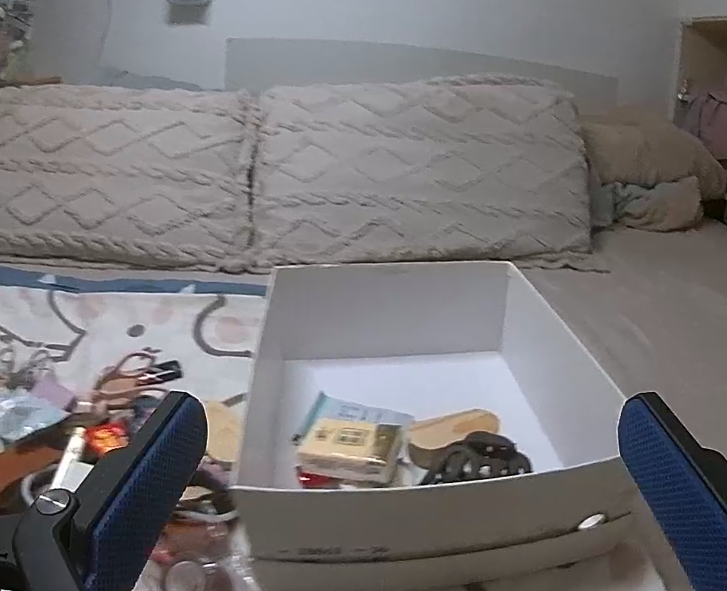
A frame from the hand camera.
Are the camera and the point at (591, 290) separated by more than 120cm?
Nope
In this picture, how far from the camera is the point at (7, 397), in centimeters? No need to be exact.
40
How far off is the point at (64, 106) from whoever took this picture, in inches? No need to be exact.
31
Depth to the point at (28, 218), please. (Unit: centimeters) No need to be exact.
74
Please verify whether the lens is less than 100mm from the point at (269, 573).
Nope
